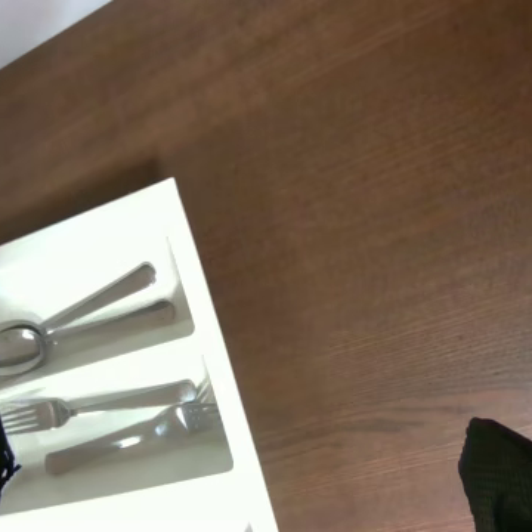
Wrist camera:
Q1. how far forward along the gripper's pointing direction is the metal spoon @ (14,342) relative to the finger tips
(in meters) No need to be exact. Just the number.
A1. 0.29

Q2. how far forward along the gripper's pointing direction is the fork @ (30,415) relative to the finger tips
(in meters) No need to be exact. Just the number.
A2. 0.27

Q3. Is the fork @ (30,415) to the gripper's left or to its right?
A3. left

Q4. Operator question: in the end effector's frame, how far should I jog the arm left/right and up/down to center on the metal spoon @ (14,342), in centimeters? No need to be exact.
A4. 20 to the left, 17 down

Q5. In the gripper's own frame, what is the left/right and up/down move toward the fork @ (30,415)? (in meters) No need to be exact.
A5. 0.19 to the left, 0.24 down

